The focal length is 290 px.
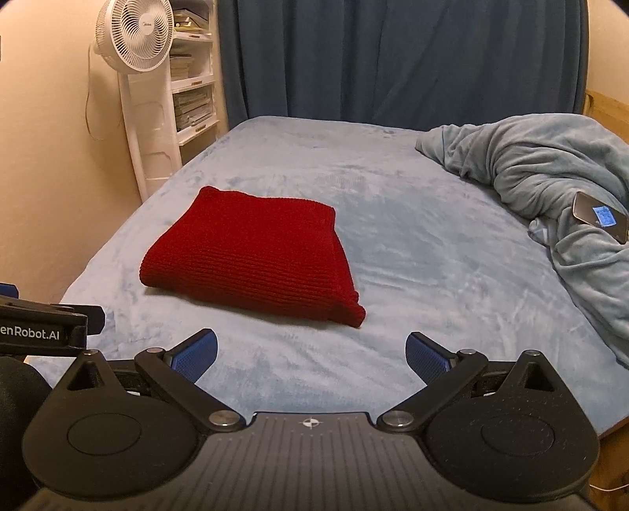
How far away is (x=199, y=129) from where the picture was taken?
122.9cm

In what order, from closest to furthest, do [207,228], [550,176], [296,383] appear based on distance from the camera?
1. [296,383]
2. [207,228]
3. [550,176]

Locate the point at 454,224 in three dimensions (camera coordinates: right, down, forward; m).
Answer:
(0.334, -0.090, 0.635)

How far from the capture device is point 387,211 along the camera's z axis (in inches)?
26.14

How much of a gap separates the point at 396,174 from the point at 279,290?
0.64 metres

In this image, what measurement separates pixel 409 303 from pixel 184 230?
36.6 centimetres

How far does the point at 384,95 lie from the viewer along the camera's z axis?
1.29 metres

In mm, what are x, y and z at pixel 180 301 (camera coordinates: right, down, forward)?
(-200, 58, 410)

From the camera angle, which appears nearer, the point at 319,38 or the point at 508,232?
the point at 508,232

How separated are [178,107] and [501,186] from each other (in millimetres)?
1282

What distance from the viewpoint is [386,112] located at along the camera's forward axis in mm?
1336

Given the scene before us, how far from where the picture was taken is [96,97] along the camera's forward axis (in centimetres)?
76.4

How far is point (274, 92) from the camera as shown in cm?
132.2

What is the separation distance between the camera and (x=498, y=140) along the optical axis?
0.68 metres

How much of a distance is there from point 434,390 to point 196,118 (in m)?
1.49

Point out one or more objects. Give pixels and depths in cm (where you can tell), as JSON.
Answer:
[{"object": "smartphone", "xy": [599, 216]}, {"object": "fan", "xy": [135, 35]}, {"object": "sweater", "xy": [251, 251], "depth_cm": 39.3}, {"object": "heaped blanket", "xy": [550, 165], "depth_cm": 54.3}]

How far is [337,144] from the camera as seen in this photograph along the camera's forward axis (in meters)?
1.10

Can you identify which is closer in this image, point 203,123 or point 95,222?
point 95,222
